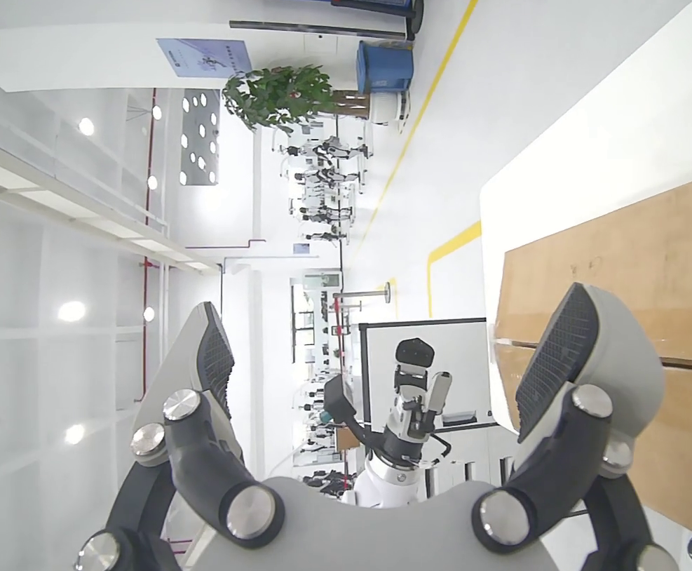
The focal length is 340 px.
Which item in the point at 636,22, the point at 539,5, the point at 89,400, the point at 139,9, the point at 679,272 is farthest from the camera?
the point at 89,400

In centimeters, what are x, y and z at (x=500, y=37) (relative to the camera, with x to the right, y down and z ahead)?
(87.1, -141.0, 173.6)

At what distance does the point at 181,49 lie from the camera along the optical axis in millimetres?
3265

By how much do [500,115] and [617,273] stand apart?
190.1 cm

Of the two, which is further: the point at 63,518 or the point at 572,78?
the point at 63,518

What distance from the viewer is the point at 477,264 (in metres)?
2.120

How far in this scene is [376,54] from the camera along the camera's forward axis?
3.359 m

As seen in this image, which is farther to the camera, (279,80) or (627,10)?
(279,80)

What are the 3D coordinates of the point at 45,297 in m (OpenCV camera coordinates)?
(-3.387, 0.155, 3.990)

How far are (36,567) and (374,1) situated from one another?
668.2 cm

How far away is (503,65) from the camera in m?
1.728

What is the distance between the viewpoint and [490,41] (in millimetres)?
1858

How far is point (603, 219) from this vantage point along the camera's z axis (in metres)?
0.268

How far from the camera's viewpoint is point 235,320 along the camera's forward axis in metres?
6.249

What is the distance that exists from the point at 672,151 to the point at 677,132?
2.1 cm

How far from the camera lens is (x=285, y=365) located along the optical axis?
20.419ft

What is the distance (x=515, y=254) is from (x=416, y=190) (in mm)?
2996

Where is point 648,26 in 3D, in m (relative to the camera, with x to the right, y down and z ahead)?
(0.951, -0.816, 0.866)

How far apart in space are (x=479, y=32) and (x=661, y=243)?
2462 millimetres

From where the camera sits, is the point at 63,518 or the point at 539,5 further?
the point at 63,518

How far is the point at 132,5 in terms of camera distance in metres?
2.876

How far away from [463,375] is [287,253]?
18.178 ft

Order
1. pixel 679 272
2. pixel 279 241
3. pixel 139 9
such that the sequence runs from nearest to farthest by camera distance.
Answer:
pixel 679 272 → pixel 139 9 → pixel 279 241
